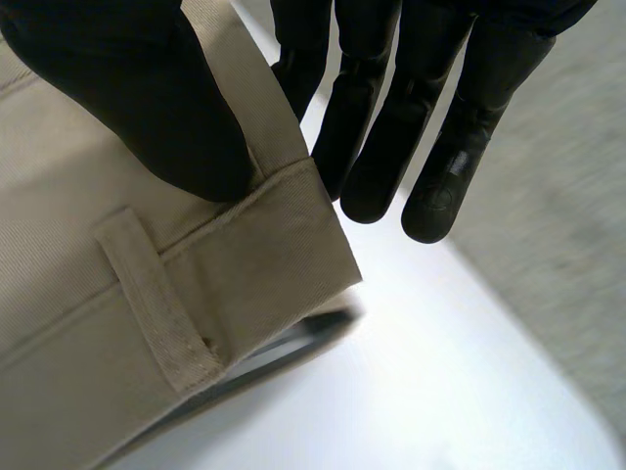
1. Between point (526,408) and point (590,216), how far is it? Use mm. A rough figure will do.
279
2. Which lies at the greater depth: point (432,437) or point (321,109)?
point (321,109)
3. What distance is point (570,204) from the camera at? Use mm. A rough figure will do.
534
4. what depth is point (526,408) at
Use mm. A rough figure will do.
427
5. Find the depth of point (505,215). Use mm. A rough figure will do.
581
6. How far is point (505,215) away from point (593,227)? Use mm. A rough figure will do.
111
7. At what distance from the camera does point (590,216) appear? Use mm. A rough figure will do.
525
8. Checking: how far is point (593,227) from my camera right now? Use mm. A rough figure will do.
525
